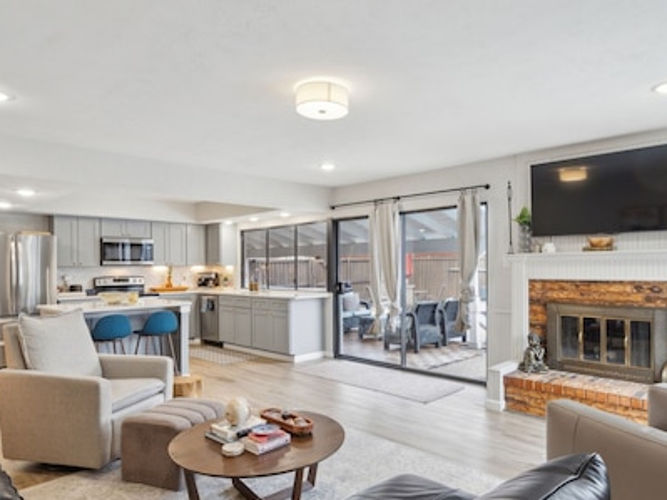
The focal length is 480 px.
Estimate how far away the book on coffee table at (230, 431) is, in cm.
248.6
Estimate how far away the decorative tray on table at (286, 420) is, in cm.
263.7
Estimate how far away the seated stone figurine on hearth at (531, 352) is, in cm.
437.5
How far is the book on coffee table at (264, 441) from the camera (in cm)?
236.9
